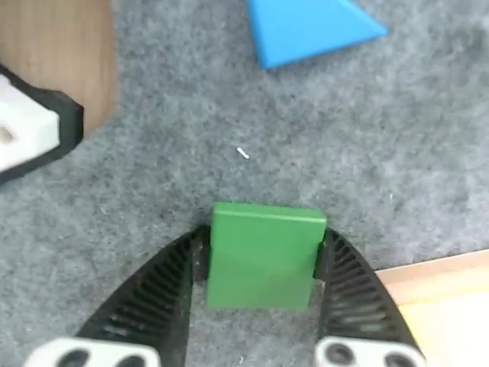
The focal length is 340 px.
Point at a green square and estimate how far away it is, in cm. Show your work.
Position in the image: (263, 255)
Edges: (210, 254), (316, 260)
Size in pixels = sqrt((316 - 210)^2 + (260 - 254)^2) = 106 px
Physical size: about 3.6 cm
Depth = focal length * physical size / size in pixels = 340 * 3.6 / 106 = 11.5 cm
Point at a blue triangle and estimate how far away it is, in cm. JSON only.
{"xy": [309, 27], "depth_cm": 9.5}
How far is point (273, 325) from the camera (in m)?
0.140
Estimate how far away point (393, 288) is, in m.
0.129
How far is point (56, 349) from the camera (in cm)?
7.1
